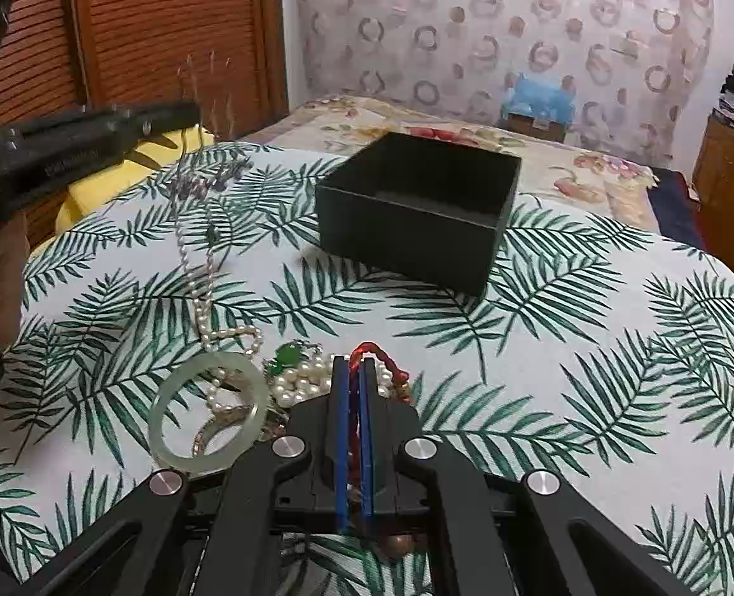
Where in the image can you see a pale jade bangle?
(210,414)

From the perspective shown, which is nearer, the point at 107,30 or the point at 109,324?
the point at 109,324

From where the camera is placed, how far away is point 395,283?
0.272m

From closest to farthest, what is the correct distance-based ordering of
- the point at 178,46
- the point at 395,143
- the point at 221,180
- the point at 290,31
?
the point at 395,143
the point at 221,180
the point at 178,46
the point at 290,31

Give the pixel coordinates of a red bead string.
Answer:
(401, 377)

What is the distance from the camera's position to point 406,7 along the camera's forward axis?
5.447 ft

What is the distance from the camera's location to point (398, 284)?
0.271 metres

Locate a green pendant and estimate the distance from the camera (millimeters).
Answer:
(287, 357), 211 millimeters

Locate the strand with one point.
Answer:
[209, 335]

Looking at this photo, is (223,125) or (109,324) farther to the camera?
(223,125)

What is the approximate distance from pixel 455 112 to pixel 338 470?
7.290 feet

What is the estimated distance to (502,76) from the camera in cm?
173.8

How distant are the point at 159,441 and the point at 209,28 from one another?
1229mm

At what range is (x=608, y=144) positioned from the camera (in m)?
1.678

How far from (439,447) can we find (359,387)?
3.4cm

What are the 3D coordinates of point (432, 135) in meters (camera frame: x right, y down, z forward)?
(0.225, -0.550, 1.238)

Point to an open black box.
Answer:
(420, 208)

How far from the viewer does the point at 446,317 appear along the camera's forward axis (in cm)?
24.8

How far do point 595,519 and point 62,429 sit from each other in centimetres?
25.9

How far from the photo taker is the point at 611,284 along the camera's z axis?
10.45 inches

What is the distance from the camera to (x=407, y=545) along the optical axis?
138mm

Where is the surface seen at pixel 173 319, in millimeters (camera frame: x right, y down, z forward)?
(-132, 16, 247)
